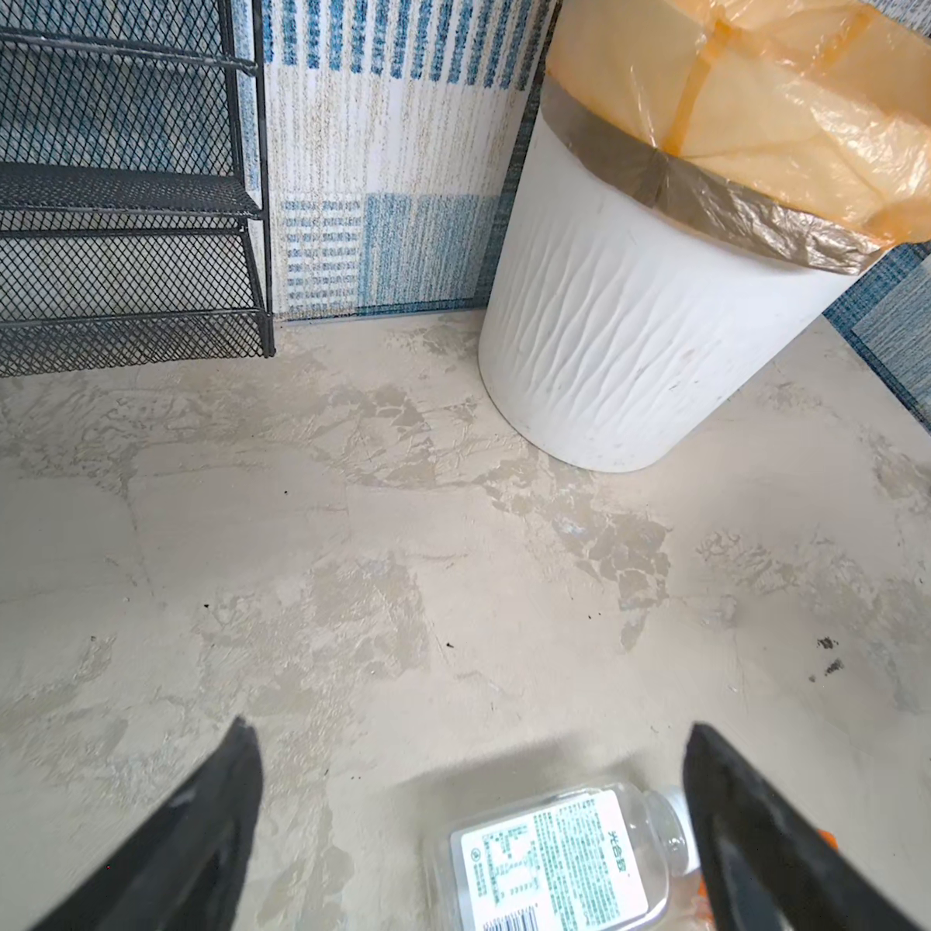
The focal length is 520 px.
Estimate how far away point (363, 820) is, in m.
0.293
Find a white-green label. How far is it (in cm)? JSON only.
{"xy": [550, 864], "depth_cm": 27.0}
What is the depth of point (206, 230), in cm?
38.5
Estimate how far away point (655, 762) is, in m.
0.350
